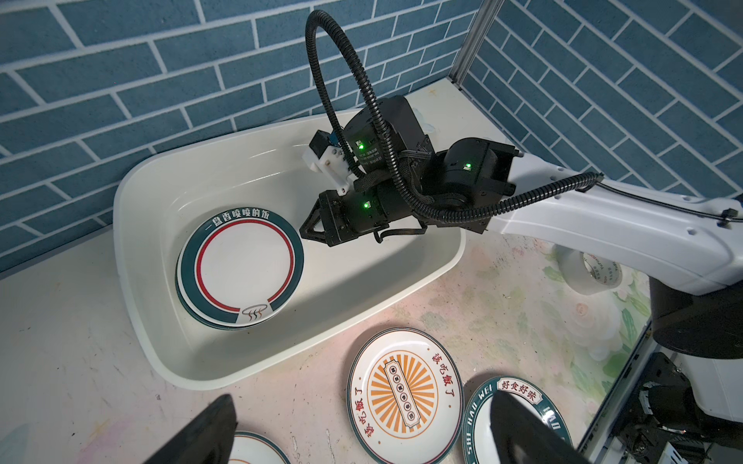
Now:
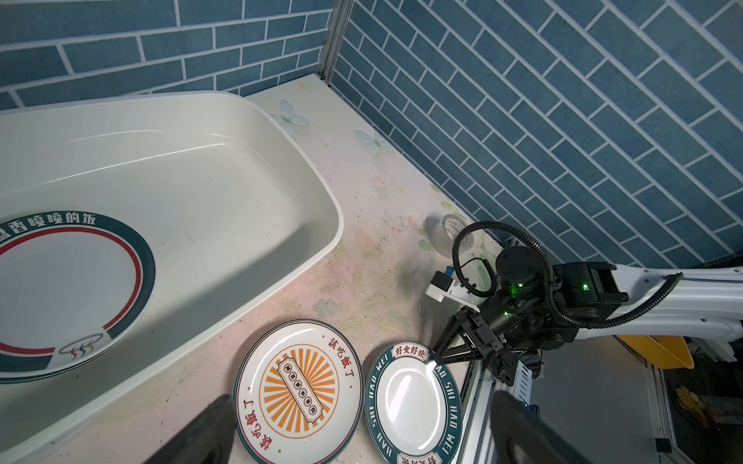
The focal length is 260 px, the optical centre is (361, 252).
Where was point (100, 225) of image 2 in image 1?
[271, 219]
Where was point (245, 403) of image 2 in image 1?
[356, 390]
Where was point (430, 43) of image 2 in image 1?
[601, 35]
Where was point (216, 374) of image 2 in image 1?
[336, 358]
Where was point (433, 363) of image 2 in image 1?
[548, 412]
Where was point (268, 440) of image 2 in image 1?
[371, 429]
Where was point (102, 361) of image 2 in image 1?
[263, 325]
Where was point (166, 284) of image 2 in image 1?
[308, 273]
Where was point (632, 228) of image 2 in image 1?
out of view
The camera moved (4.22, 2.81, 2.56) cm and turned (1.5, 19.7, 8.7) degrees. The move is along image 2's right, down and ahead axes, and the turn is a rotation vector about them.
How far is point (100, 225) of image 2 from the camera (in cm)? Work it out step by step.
Same point in image 1: (271, 219)
Lens distortion: small
Without the rotation = (271, 219) rotated by (-1.5, -19.7, -8.7) degrees = (148, 244)
Disparity in x = 148 - 100 = 48 px
Pixels from centre = 148 - 361 = -213 px
Depth = (focal length × move right - pixels from centre × move ahead) / disparity = (260 × 4.22 - (-213) × 2.56) / 48 = (1097.2 - (-545.28)) / 48 = 1642.48 / 48 = 34.2 cm
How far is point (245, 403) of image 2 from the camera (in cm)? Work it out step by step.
Same point in image 1: (356, 390)
Lens distortion: small, but non-square pixels can throw off triangulation
Depth by eye ≈ 33.1 cm
